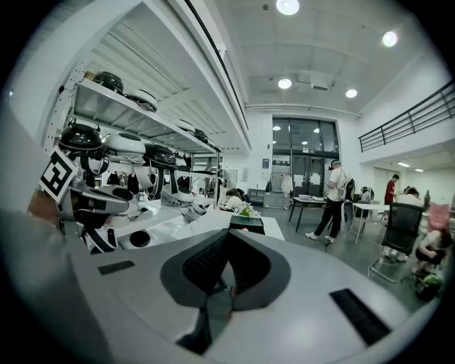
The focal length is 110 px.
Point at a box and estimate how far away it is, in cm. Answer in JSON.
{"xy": [247, 225], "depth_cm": 71.5}
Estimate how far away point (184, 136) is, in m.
1.110
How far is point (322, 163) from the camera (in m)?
4.191
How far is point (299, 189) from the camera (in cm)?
449.4
